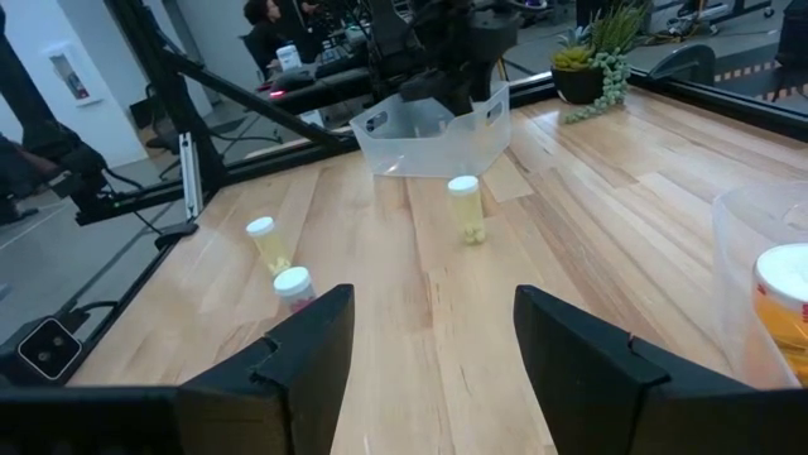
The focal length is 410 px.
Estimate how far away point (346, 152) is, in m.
0.720
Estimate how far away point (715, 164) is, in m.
0.397
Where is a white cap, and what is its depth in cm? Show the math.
Location: (293, 279)
Opposite edges: (274, 290), (308, 273)
Size in the image = √((308 − 274)² + (290 − 273)²) = 38 px
Actual size ≈ 2.6 cm
Depth = focal length × actual size / size in the image = 410 × 2.6 / 38 = 28.1 cm
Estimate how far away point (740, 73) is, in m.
2.706
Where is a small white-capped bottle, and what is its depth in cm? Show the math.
Location: (463, 185)
Opposite edges: (462, 176), (472, 245)
Size in the image = √((472 − 462)² + (245 − 176)²) = 70 px
Actual size ≈ 6.7 cm
Depth = focal length × actual size / size in the image = 410 × 6.7 / 70 = 39.2 cm
